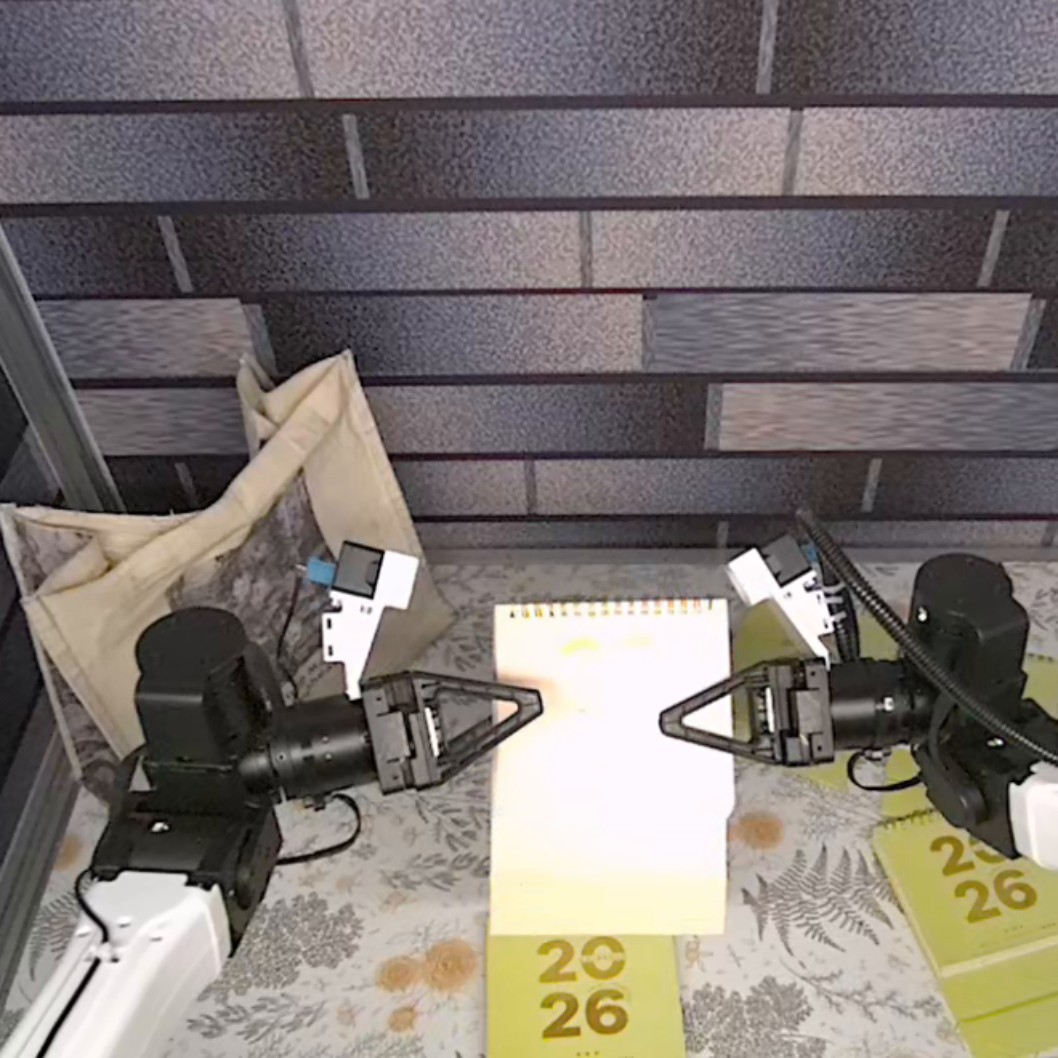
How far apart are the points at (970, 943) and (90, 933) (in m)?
0.679
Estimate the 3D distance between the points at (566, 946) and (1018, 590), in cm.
61.5
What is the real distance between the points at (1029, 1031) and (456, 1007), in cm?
45.3
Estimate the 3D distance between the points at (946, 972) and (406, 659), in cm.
58.0
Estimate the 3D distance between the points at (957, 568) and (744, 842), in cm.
40.0
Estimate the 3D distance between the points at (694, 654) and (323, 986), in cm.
44.0
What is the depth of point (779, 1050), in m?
0.904
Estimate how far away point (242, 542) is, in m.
0.915
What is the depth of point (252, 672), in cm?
62.8
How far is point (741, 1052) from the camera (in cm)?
90.3
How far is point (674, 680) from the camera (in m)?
0.746
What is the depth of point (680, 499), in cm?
122.9
